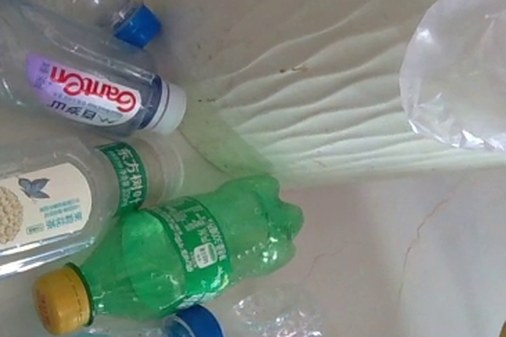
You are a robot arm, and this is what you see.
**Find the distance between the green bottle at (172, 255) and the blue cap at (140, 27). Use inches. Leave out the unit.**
5.3

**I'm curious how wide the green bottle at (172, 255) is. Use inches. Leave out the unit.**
2.1

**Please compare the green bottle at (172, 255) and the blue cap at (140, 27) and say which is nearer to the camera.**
green bottle

